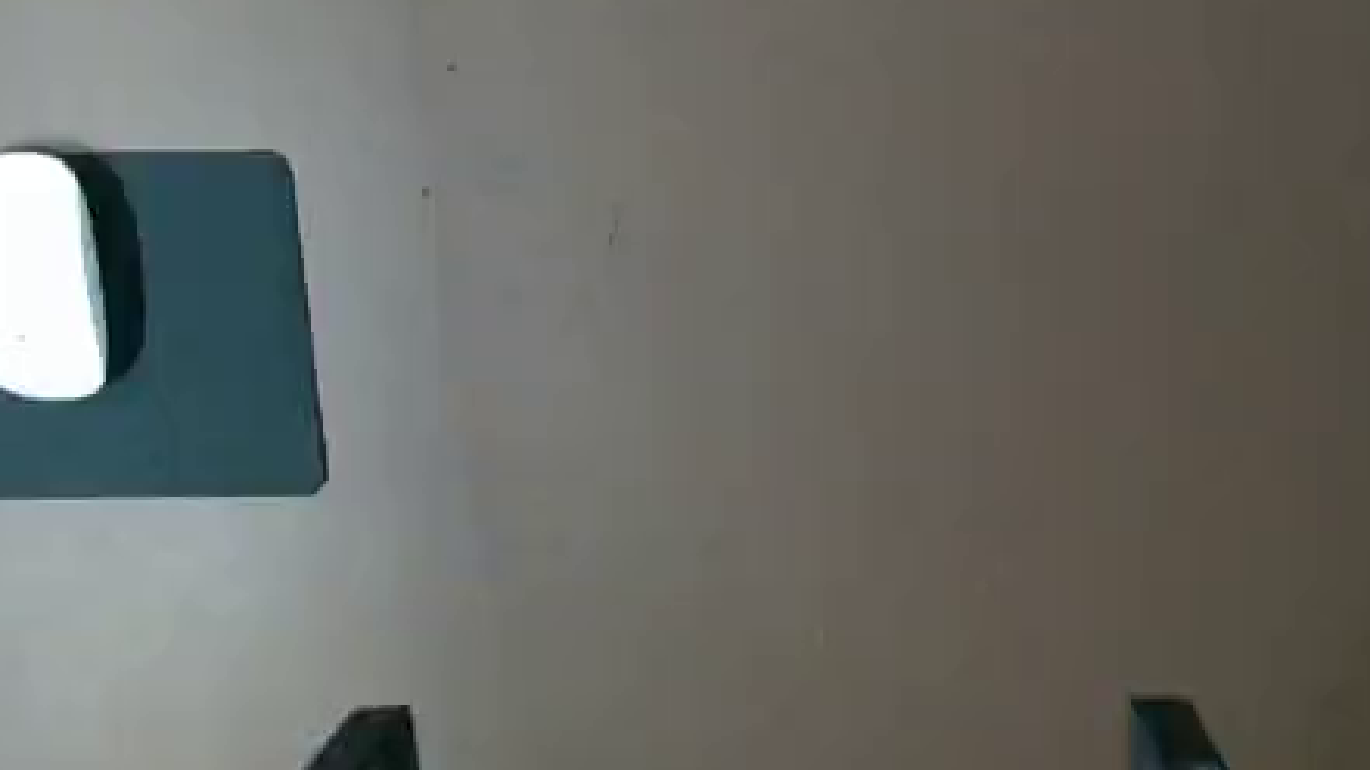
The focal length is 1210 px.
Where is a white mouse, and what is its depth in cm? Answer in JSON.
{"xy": [20, 221], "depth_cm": 52.6}
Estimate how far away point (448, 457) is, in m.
0.56
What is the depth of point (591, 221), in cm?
54.1
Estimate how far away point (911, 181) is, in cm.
53.7
